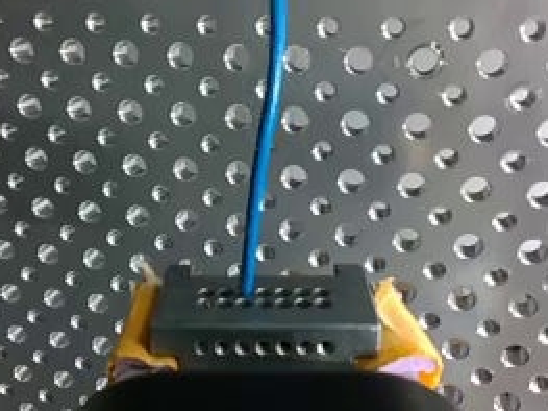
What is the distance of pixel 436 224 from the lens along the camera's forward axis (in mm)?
215

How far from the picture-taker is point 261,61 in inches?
8.20

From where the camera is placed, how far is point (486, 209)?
0.210m

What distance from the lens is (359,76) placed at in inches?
8.01

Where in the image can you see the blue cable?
(263,157)

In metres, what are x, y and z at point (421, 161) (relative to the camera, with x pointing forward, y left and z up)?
(0.209, -0.049, 0.014)

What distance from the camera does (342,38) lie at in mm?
201

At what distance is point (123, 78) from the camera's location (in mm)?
220

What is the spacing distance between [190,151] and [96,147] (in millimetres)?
37

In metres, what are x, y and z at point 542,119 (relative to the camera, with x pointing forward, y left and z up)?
(0.197, -0.082, 0.026)

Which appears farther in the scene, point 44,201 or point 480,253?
point 44,201

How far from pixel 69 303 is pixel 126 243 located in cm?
4.1

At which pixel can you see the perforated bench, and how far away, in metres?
(484, 207), 0.209 metres

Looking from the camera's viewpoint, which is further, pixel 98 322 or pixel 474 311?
pixel 98 322

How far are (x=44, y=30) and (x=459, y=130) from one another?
0.479 feet

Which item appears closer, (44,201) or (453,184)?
(453,184)

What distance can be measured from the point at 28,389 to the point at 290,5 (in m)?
0.203

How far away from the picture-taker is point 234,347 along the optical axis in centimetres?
10.9

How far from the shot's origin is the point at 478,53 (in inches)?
7.64
